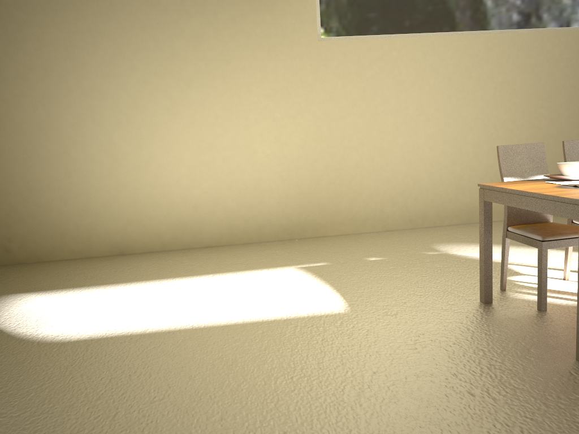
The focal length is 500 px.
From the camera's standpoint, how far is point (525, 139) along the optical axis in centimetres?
602

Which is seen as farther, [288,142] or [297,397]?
[288,142]

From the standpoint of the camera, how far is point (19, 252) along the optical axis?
544 centimetres

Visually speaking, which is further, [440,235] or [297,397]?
[440,235]

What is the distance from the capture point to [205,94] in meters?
5.46

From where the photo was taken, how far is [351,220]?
5881mm

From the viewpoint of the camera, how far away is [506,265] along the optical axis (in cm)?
349

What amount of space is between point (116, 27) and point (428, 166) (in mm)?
3780

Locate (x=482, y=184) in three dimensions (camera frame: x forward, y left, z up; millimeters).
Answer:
(3193, -1226, 207)

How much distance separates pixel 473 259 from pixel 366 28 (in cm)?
292

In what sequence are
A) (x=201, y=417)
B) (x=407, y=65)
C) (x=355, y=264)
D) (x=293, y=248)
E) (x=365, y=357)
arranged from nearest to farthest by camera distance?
(x=201, y=417) < (x=365, y=357) < (x=355, y=264) < (x=293, y=248) < (x=407, y=65)

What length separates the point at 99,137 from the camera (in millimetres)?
5384

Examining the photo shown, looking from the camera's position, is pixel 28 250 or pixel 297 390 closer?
pixel 297 390

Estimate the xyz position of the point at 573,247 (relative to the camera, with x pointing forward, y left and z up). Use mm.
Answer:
(4636, -2627, -280)

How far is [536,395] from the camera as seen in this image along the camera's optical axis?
2146 millimetres

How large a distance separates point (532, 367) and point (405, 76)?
160 inches

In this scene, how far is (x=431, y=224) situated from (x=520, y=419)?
417cm

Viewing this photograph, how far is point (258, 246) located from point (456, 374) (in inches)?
134

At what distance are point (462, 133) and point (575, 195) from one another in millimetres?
3633

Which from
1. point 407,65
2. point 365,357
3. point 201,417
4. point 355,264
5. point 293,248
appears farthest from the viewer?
point 407,65

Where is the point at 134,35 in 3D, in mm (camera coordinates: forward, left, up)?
(5282, 1635, 1915)

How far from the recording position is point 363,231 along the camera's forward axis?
19.4 ft

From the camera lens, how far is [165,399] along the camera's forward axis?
2.32 metres
